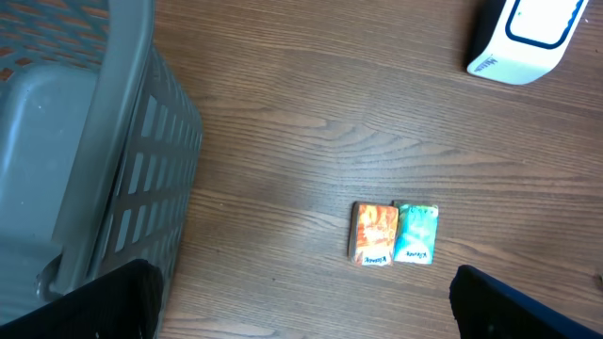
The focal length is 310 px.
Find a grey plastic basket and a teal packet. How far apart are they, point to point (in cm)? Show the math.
Grey plastic basket: at (101, 119), depth ≈ 11.5 cm
Teal packet: at (417, 220), depth ≈ 37.6 cm
Difference in the image plane ≈ 23.3 cm
Depth difference = 37.6 - 11.5 = 26.1 cm
Total distance = √(difference in the image plane² + depth difference²) = √(23.3² + 26.1²) = 35.0 cm
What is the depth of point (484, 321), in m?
0.08
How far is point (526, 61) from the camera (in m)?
0.36
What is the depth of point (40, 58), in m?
0.34
